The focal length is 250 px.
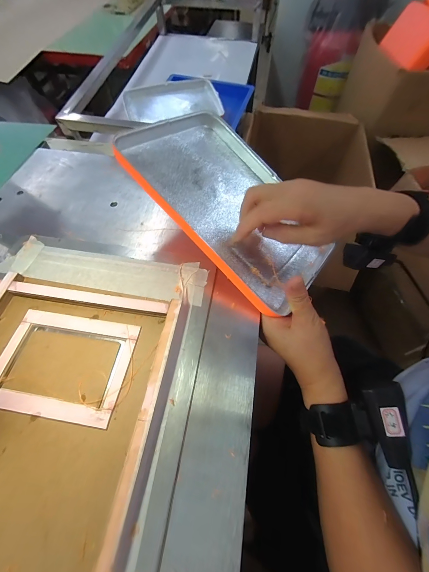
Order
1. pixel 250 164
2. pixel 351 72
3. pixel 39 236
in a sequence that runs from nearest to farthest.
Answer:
pixel 39 236 → pixel 250 164 → pixel 351 72

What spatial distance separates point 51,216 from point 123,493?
0.333m

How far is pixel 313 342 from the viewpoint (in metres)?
0.249

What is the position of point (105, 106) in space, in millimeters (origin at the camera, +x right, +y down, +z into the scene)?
(-510, -838, 1153)

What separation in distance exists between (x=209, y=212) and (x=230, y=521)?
0.284 metres

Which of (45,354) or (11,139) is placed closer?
(45,354)

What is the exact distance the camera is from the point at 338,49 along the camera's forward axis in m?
1.175

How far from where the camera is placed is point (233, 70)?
974mm

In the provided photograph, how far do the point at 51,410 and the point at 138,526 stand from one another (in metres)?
0.117

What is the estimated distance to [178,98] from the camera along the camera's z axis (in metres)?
0.714

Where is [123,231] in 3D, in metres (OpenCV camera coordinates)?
(-0.122, -0.073, 0.330)

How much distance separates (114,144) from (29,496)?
31.6 centimetres

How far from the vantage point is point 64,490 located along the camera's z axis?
0.189 m

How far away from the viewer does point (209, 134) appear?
351 millimetres

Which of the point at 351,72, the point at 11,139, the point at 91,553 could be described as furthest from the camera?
the point at 351,72

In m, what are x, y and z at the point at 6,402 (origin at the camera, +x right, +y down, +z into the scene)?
(-0.186, 0.104, 0.221)

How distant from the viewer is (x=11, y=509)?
182 mm

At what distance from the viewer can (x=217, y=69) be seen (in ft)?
3.206

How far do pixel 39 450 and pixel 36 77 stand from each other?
224.7 cm

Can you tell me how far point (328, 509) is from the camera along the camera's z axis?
0.741ft

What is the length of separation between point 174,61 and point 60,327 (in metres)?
1.180

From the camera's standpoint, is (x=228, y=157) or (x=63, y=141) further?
(x=63, y=141)

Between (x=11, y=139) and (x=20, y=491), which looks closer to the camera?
(x=20, y=491)
